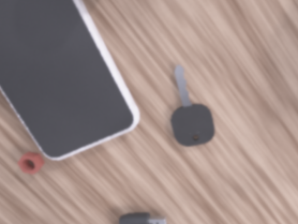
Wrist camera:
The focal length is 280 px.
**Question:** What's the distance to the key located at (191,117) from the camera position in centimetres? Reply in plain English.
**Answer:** It's 17.1 cm away.

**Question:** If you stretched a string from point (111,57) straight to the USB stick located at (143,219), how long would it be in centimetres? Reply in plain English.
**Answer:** That's roughly 11.0 cm.

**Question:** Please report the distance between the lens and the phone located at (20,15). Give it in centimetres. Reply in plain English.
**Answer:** About 17.1 cm from the camera.

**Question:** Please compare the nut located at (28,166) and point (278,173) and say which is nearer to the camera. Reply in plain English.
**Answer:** Pretty sure it's point (278,173).

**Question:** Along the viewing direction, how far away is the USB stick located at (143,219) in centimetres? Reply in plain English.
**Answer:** 19.3 cm from the camera.

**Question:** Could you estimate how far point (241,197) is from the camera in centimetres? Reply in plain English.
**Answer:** 18.2 cm, roughly.

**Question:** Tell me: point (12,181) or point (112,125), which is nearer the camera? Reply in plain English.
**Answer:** Point (112,125), it seems.

